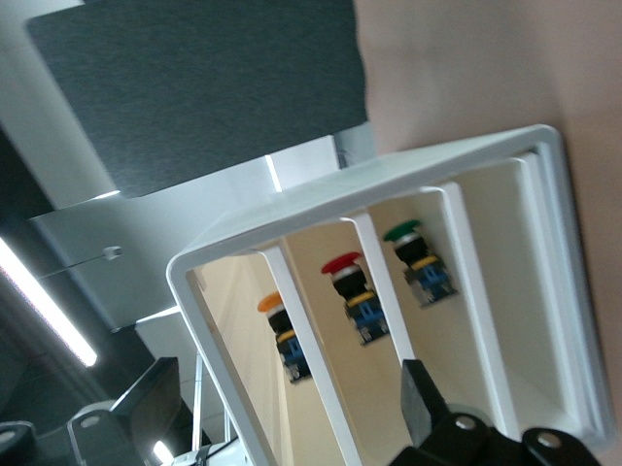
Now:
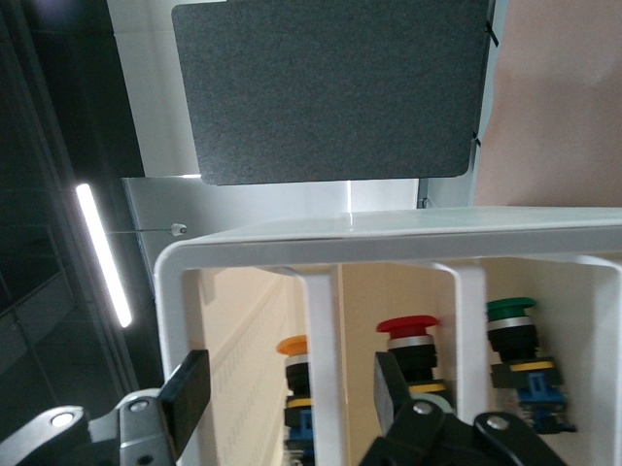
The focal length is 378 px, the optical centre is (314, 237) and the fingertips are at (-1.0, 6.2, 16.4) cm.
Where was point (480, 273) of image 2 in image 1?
[368, 216]
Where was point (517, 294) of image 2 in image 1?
[405, 218]
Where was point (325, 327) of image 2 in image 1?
[287, 281]
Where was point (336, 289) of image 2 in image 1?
[286, 253]
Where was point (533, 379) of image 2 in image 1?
[426, 270]
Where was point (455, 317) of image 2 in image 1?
[362, 247]
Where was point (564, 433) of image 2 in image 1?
[451, 295]
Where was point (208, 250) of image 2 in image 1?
[197, 254]
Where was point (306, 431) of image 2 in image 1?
[295, 352]
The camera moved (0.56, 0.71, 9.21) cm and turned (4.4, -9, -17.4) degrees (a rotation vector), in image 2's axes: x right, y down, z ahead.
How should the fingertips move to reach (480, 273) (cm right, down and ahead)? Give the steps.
Match in image 1: (368, 216)
Lens distortion: small
Corrected for the turn = (368, 216) rotated by (-4.4, 9, 17.4) degrees = (429, 271)
Parallax in x = 429 - 480 = -51 px
Pixels from centre = 429 - 314 = 115 px
Depth = (focal length * move right - pixels from centre * move ahead) / parallax = (378 * 0.56 - 115 * 9.21) / (-51) = (211.68 - 1059.15) / (-51) = -847.47 / (-51) = 16.6 cm
Right of the camera = (x - centre x) * depth / focal length = (480 - 314) * 16.6 / 378 = 7.3 cm
Down from the camera = (y - centre y) * depth / focal length = (273 - 237) * 16.6 / 378 = 1.6 cm
Offset = (right, down, depth) - fingertips = (7.3, 1.6, 16.6) - (-1.0, 6.2, 16.4) = (8.3, -4.6, 0.2) cm
Between the fingers? no
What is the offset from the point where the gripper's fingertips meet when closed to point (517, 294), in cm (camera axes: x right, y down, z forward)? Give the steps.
Match in image 1: (405, 218)
Lens distortion: small
Corrected for the turn = (405, 218) rotated by (-4.4, 9, 17.4) degrees = (467, 285)
Parallax in x = 467 - 517 = -50 px
Pixels from centre = 467 - 314 = 153 px
Depth = (focal length * move right - pixels from centre * move ahead) / parallax = (378 * 0.56 - 153 * 9.21) / (-50) = (211.68 - 1409.13) / (-50) = -1197.45 / (-50) = 23.9 cm
Right of the camera = (x - centre x) * depth / focal length = (517 - 314) * 23.9 / 378 = 12.8 cm
Down from the camera = (y - centre y) * depth / focal length = (294 - 237) * 23.9 / 378 = 3.6 cm
Offset = (right, down, depth) - fingertips = (12.8, 3.6, 23.9) - (-1.0, 6.2, 16.4) = (13.8, -2.6, 7.5) cm
Between the fingers? no
